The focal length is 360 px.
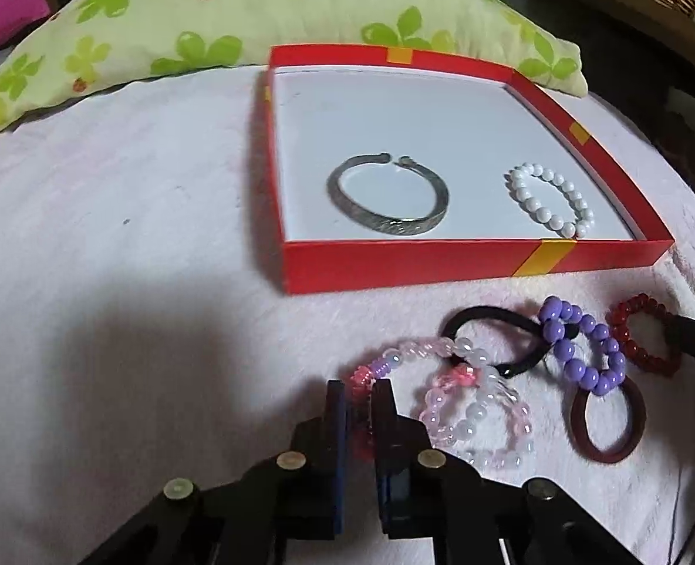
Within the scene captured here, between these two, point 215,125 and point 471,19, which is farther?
point 471,19

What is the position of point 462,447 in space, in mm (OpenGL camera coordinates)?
(43, -61, -120)

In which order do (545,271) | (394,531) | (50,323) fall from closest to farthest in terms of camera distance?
1. (394,531)
2. (50,323)
3. (545,271)

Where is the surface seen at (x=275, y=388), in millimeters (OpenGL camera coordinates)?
(-27, -40, -130)

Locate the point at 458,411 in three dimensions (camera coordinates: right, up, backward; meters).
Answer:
(0.043, -0.049, -0.127)

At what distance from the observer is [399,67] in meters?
0.32

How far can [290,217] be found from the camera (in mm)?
175

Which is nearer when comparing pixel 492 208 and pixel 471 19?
pixel 492 208

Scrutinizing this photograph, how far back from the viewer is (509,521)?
6.1 cm

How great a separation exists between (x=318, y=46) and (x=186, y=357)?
0.30m

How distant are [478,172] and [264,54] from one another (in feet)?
0.86

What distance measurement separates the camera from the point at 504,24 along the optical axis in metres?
0.34

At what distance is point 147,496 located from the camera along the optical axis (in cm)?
9.8

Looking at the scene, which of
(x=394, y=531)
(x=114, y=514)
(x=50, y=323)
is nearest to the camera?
(x=394, y=531)

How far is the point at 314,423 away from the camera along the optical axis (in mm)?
98

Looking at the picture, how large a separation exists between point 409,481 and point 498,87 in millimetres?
401

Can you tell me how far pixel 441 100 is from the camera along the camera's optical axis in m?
0.28

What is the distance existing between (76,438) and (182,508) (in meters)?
0.09

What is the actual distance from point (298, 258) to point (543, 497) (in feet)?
0.36

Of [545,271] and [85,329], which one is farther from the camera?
[545,271]

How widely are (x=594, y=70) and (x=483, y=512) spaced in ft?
3.78

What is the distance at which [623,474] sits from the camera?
11.2 centimetres

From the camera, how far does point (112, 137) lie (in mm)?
229
